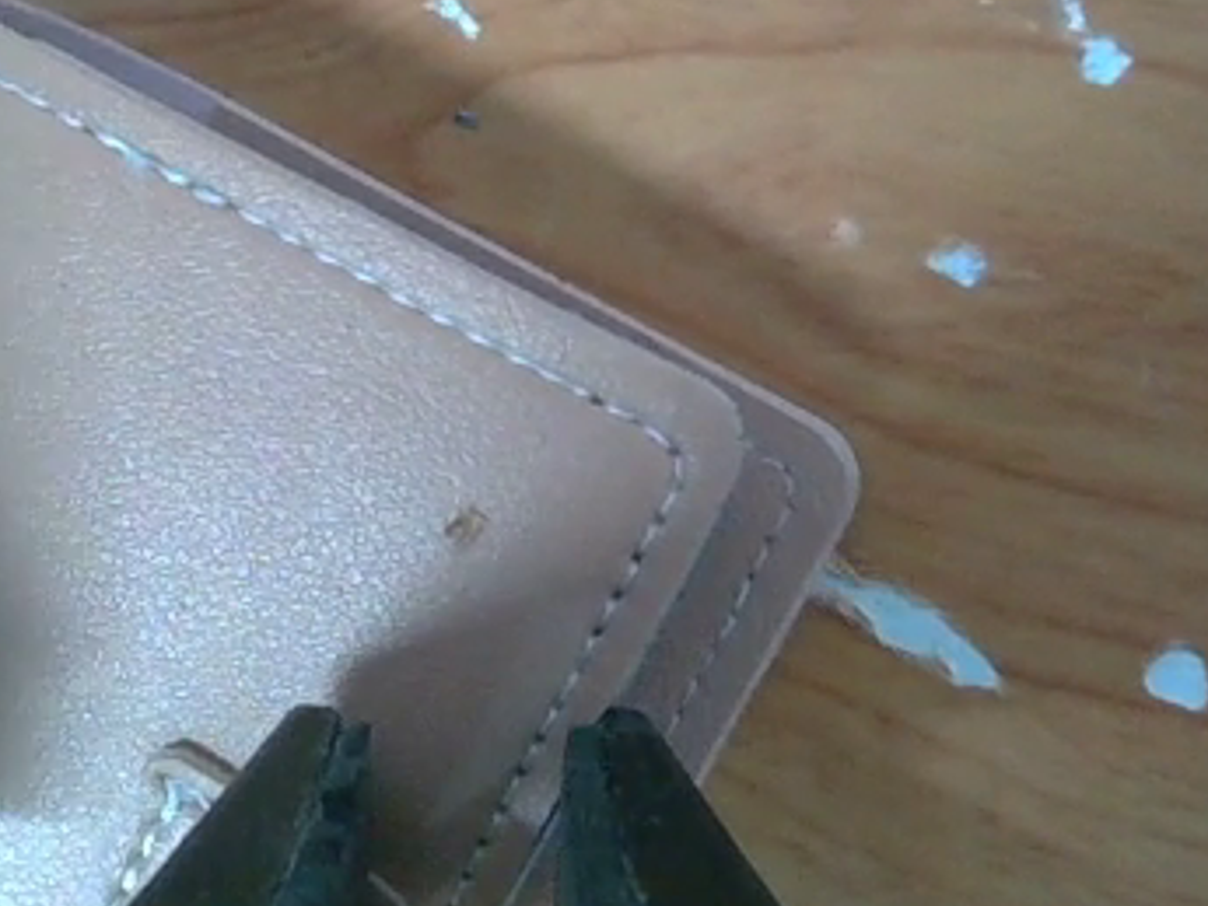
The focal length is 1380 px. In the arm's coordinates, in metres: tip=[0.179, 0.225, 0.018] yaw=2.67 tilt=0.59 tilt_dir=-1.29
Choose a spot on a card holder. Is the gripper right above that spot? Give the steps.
Card holder: at (176, 439)
Going straight down, the gripper lands at: (482, 767)
Error right in the picture ≈ -0.020 m
Error up in the picture ≈ 0.022 m
Picture right, in the arm's axes = (cos(yaw), sin(yaw)) = (cos(2.67), sin(2.67)) = (-0.891, 0.454)
Picture up, in the arm's axes = (-sin(yaw), cos(yaw)) = (-0.454, -0.891)
Move = error right × picture right + error up × picture up = -0.020 × (-0.891, 0.454) + 0.022 × (-0.454, -0.891) = (0.008, -0.029) m
Target = tip + move = (0.179, 0.225) + (0.008, -0.029) = (0.187, 0.196) m
Distance to move = √(0.008² + (-0.029)²) = 0.030 m
Lined up (within 0.02 m)? 0.030 ≥ 0.02, so no
